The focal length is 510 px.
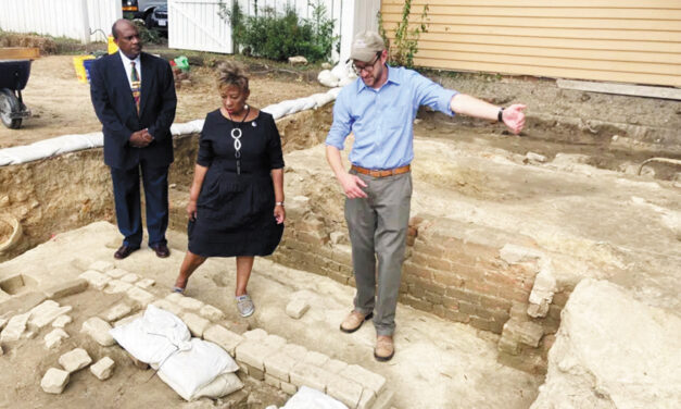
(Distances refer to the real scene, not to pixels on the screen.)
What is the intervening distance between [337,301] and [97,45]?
1140cm

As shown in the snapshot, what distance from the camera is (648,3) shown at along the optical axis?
8.37 metres

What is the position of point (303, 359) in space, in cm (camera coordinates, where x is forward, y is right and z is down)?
(316, -23, 97)

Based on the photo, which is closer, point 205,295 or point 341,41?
point 205,295

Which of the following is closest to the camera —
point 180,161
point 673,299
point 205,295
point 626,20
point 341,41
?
point 673,299

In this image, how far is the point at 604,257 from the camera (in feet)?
13.5

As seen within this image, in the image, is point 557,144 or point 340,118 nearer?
point 340,118

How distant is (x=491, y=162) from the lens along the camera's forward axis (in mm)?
6934

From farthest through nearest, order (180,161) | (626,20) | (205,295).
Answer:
(626,20) → (180,161) → (205,295)

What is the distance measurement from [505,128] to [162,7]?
11811mm

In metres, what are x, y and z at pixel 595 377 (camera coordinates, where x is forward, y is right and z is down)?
(2.71, 1.37, 0.93)

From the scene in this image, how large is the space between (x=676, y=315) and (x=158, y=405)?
3154 mm

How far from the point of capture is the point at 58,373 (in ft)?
9.79

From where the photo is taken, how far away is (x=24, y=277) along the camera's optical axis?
4.33 m

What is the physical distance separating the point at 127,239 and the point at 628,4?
28.4 feet

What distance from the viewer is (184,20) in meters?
13.0

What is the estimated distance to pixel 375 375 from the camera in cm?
302

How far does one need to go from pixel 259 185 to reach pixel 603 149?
7.07 m

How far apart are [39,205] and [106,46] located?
332 inches

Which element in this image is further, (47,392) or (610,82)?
(610,82)

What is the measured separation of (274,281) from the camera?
15.6 ft

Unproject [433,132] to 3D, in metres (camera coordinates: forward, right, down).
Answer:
(9.23, 1.70, -1.32)

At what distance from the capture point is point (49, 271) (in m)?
4.38
